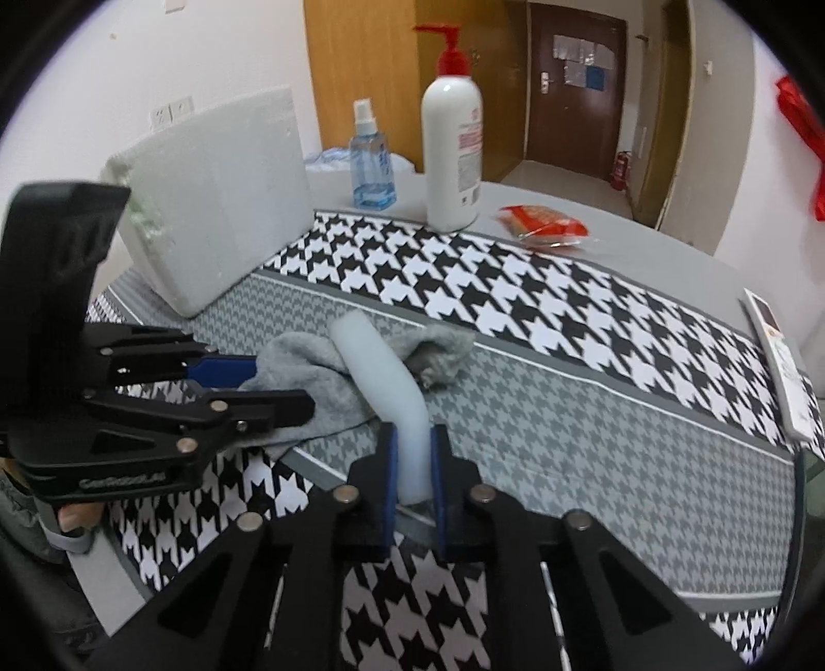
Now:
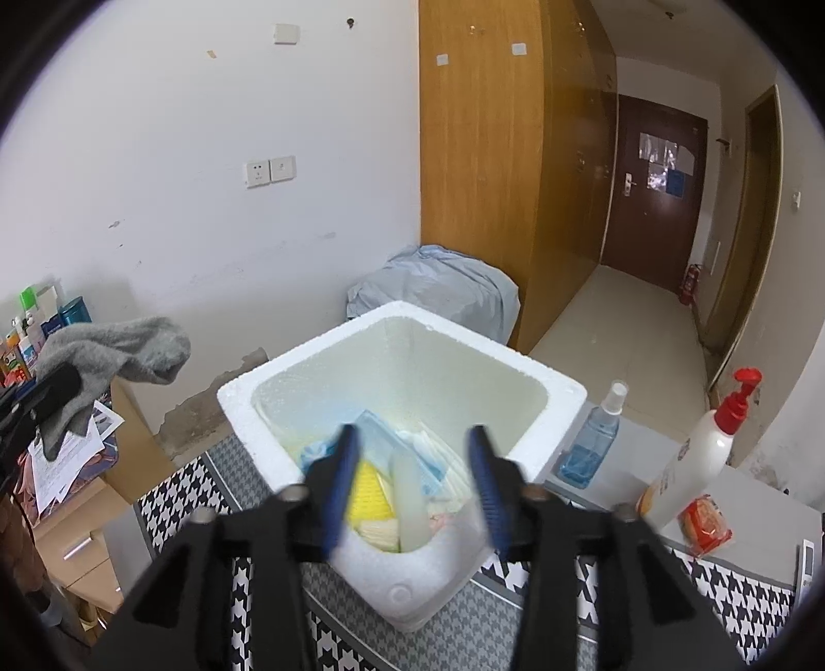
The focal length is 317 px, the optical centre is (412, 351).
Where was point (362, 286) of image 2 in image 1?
hidden
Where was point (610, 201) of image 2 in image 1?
[527, 100]
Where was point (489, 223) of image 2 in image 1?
[379, 116]
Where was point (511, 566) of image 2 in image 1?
[289, 259]
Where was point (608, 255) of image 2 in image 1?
[532, 151]
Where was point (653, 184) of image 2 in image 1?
[571, 80]
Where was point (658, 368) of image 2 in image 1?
hidden
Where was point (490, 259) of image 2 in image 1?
hidden
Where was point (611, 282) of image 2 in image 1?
[536, 173]
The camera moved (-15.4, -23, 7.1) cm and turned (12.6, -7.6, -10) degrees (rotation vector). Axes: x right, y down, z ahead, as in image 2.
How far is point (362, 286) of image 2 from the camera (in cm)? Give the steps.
In image 1: hidden, so can't triangulate
Depth ≈ 127.2 cm
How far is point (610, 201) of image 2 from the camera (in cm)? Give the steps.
In image 1: (527, 100)
Lens distortion: too large to triangulate
Depth ≈ 265.9 cm
